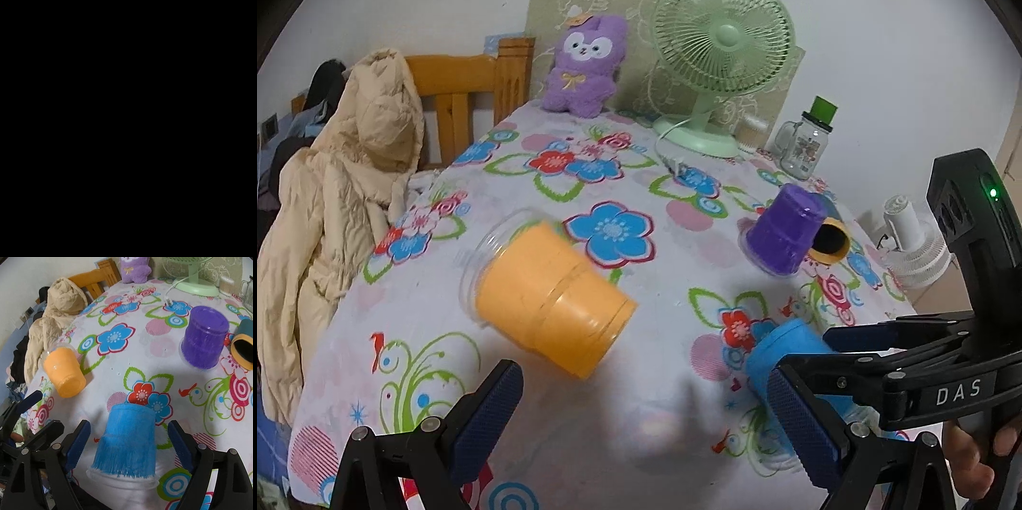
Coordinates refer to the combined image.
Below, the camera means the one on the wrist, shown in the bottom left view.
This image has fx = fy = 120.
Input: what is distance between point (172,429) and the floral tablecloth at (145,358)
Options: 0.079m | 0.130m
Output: 0.130m
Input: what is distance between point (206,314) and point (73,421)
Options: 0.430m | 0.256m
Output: 0.256m
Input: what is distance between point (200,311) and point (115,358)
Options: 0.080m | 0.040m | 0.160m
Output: 0.160m
